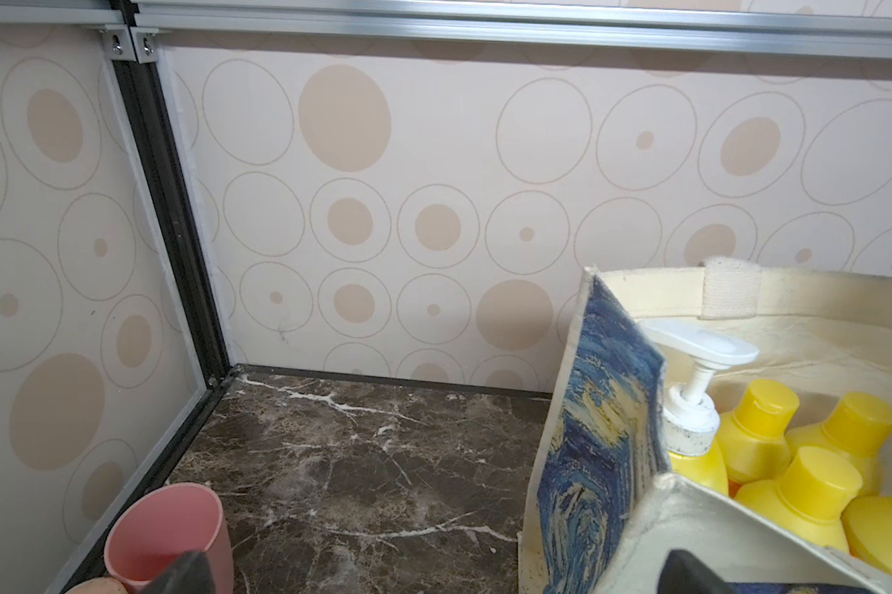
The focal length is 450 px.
As the camera sees it, are both 'the gripper isn't right of the pink cup at x=167, y=531' and 'the pink cup at x=167, y=531 isn't left of the gripper' true? Answer: No
After a horizontal flip of this photo, the pink cup at x=167, y=531 would be on which side of the gripper: right or left? Answer: Right
Which way should the camera pan to push the shopping bag at x=588, y=478 out of the frame as quickly as possible: right or left? Answer: Left
If you faced the camera, which of your ears, right or left, would be nearer to the shopping bag at x=588, y=478? Answer: Left
